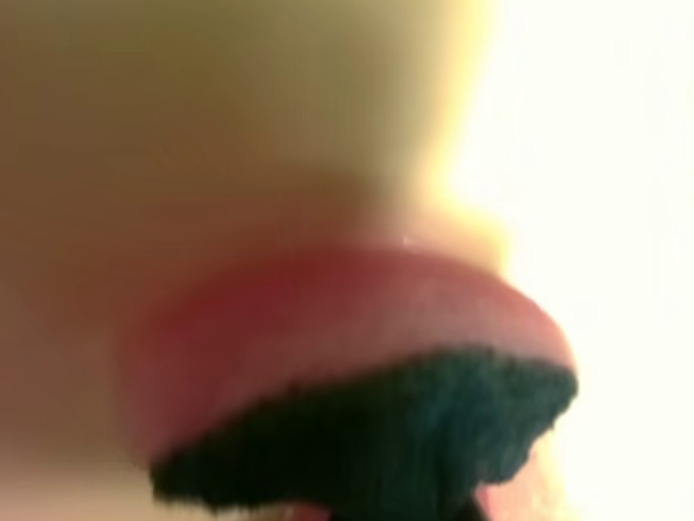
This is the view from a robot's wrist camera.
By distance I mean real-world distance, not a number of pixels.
Pixel (x=495, y=364) and pixel (x=547, y=517) are 3.6 centimeters apart.
Pixel (x=218, y=83) and pixel (x=81, y=503) are 6.0 centimeters apart.
Pixel (x=118, y=457) and pixel (x=650, y=515) are 8.6 centimeters apart.
Measured from the camera, pixel (x=218, y=83) is 7.5 centimeters away.
The camera is separated from pixel (x=650, y=515) by 10.6 centimeters.
